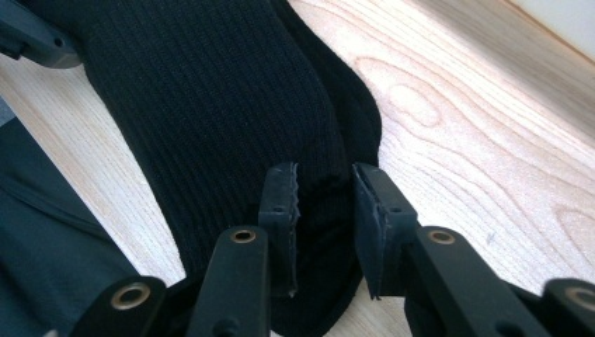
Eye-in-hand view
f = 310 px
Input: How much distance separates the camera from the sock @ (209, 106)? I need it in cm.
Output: 10.6 cm
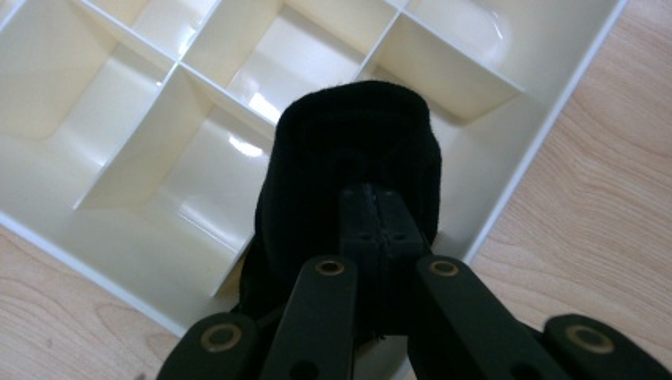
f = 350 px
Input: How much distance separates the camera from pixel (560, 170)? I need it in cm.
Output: 18.3 cm
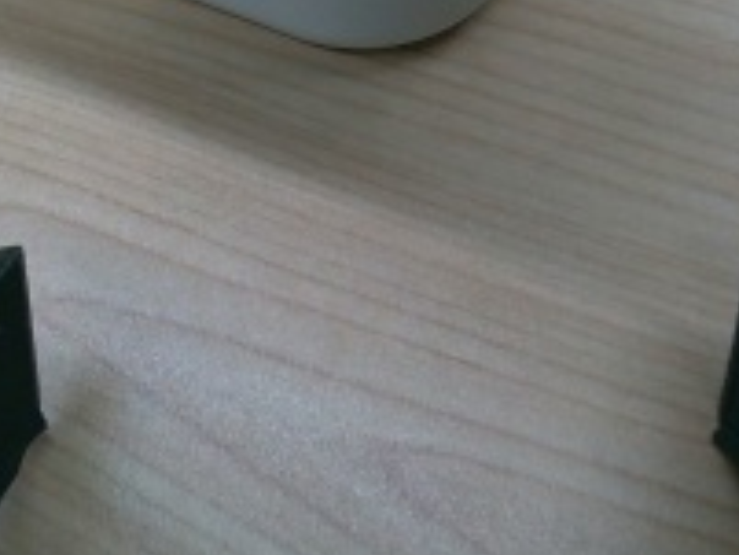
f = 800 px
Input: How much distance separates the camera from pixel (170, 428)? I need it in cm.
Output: 10.0 cm
